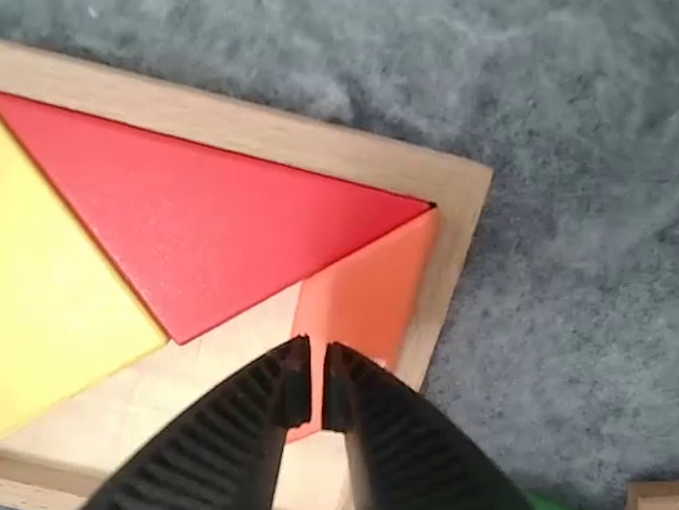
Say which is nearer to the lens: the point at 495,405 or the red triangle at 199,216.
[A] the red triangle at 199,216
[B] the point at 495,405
[A]
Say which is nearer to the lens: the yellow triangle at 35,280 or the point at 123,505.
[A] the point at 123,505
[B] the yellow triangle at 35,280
[A]
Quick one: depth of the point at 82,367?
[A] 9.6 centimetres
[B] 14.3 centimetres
[B]
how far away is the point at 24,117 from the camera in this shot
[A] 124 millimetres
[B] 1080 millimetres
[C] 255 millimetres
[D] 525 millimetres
[A]
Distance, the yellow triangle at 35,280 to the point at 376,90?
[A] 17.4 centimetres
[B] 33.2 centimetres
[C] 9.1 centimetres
[C]
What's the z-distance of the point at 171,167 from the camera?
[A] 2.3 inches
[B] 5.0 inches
[B]
